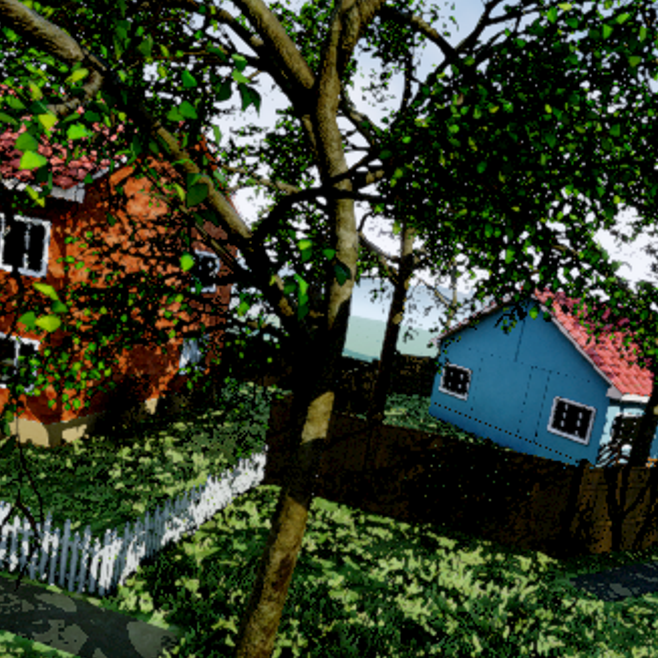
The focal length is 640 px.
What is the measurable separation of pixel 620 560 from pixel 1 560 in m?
14.3

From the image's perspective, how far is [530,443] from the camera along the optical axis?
2547cm

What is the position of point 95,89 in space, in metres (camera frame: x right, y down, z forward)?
(-1.82, -1.87, 5.58)

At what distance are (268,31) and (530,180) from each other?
13.7 ft

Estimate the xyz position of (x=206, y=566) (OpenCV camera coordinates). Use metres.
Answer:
(-2.33, 4.68, 12.39)

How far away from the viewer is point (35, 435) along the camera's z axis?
17.4m

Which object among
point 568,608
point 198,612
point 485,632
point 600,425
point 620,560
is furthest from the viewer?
point 600,425

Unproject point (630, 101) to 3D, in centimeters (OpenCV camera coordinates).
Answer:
(380, -279, 801)

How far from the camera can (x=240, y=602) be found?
10841 mm

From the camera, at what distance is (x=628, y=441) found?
2349cm

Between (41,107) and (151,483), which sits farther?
(151,483)

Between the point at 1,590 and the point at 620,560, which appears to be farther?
the point at 620,560

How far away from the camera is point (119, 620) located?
10281mm

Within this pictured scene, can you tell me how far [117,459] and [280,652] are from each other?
8.80 m

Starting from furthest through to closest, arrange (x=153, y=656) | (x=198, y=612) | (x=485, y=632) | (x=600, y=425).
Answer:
(x=600, y=425)
(x=485, y=632)
(x=198, y=612)
(x=153, y=656)

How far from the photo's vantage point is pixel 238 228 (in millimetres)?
7465

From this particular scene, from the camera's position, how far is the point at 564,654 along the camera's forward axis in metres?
10.9

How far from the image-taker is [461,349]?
29.8 metres

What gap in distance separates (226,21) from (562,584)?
13.0 meters

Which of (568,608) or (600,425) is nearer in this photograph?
(568,608)

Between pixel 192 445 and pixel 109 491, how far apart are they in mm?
4531

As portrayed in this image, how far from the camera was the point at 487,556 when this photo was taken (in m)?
14.0

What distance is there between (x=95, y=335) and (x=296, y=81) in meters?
4.55
